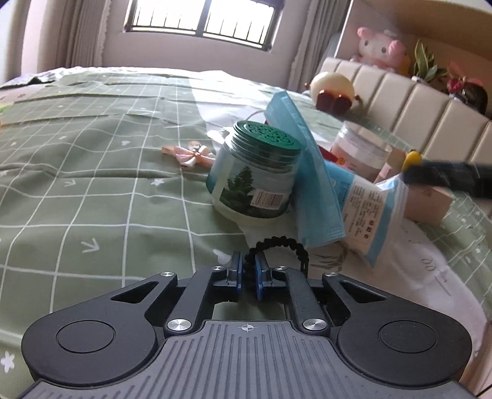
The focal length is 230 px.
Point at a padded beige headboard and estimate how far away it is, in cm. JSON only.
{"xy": [438, 125], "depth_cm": 60.8}
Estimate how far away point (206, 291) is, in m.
0.08
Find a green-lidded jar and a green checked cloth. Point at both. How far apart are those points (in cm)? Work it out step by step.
Green-lidded jar: at (251, 176), depth ≈ 18.6 cm
Green checked cloth: at (100, 212), depth ≈ 16.6 cm
Gap in the image plane ≈ 13.1 cm
Depth gap = 18.6 − 16.6 = 2.0 cm
Total distance = √(gap in the image plane² + depth gap²) = √(13.1² + 2.0²) = 13.3 cm
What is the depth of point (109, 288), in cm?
11.8
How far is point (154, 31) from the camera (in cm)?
144.1
